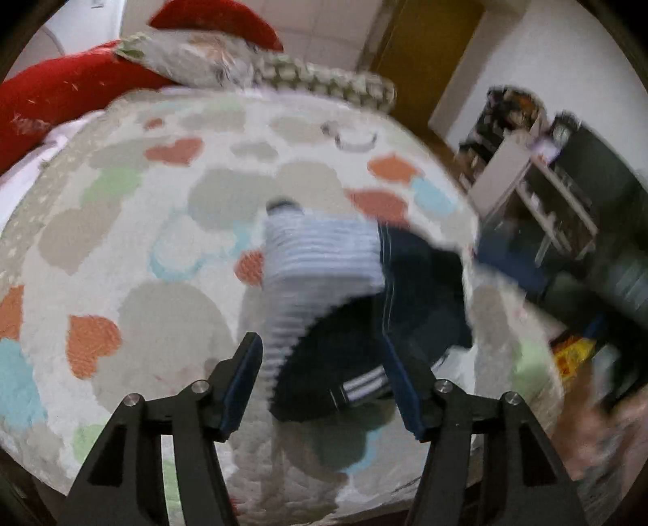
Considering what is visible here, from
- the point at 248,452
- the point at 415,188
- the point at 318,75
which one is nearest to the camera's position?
the point at 248,452

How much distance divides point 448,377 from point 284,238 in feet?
0.607

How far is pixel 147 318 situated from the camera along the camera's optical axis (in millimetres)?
154

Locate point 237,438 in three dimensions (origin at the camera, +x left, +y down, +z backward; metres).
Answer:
(0.055, 0.109, -0.130)

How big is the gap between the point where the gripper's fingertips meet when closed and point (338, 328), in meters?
0.015

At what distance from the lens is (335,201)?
0.296 meters

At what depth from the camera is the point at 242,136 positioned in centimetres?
34.3

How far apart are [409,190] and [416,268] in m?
0.239

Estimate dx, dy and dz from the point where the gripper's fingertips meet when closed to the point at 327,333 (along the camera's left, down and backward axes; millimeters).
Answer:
(-4, 1, -9)

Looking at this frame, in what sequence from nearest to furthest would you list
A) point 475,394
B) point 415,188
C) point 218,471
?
1. point 218,471
2. point 475,394
3. point 415,188

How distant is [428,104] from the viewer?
2327 millimetres

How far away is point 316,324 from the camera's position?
143mm

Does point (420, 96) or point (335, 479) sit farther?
point (420, 96)

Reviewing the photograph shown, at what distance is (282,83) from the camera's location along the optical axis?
529mm

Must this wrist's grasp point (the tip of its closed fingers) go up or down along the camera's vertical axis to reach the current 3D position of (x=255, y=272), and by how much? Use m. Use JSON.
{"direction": "up", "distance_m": 0.035}

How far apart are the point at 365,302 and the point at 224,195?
0.648 feet

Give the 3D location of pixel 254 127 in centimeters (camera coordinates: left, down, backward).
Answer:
(11.6, -25.1, -37.0)

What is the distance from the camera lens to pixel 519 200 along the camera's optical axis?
1.183 metres

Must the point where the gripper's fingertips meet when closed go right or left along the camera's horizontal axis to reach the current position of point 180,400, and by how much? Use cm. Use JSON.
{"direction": "left", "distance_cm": 4.5}

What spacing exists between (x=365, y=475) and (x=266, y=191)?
294 millimetres

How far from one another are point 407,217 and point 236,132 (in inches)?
11.85

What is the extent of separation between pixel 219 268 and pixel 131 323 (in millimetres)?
90

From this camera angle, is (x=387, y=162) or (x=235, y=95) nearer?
(x=387, y=162)

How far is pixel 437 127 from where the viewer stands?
2.432 metres

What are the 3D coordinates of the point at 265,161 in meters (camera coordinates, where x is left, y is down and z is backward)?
(0.077, -0.152, -0.312)

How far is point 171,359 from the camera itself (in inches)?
5.68

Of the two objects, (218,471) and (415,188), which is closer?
(218,471)
